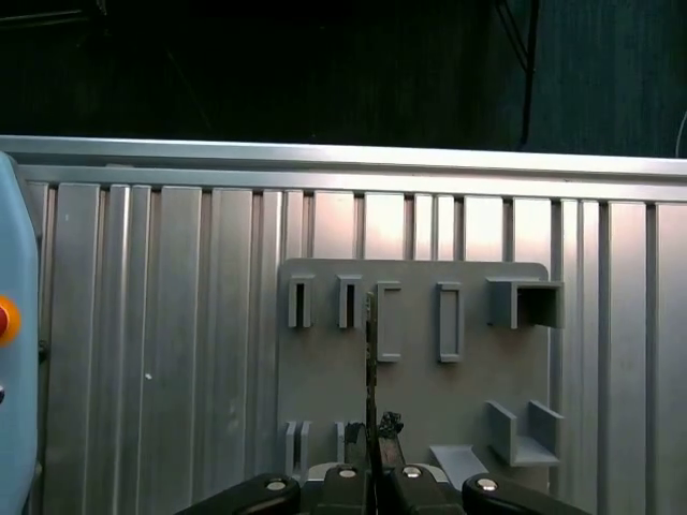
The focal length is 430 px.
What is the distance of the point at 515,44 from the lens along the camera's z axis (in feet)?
3.677

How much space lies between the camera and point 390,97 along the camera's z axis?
1.167 m

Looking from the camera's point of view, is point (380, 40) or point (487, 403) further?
point (380, 40)

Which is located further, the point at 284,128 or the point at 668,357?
the point at 284,128

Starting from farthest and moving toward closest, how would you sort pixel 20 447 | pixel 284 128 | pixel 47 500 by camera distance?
pixel 284 128 > pixel 47 500 > pixel 20 447

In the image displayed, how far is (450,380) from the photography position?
1.060 feet

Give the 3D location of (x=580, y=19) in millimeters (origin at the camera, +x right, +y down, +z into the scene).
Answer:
(688, -704, 1216)

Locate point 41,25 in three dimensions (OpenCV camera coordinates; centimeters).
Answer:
(-80.4, -63.7, 112.6)

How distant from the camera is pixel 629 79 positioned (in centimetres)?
121.1

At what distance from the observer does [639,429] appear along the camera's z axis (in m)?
0.334

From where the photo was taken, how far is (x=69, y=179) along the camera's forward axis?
0.324 meters

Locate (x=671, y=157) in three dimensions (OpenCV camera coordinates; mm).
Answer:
(943, -304, 1204)

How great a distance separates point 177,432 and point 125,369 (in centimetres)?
6.3

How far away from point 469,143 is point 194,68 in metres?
0.780

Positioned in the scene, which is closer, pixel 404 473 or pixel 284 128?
pixel 404 473

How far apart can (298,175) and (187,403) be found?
0.195 m

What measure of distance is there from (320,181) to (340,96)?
36.23 inches

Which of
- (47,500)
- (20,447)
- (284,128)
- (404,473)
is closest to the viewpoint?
(404,473)

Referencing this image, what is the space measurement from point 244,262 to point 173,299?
0.061 m

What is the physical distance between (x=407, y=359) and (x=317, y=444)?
0.093 meters

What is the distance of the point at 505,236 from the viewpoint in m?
0.338

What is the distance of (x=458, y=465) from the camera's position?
0.293m

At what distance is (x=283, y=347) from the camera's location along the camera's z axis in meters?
0.321
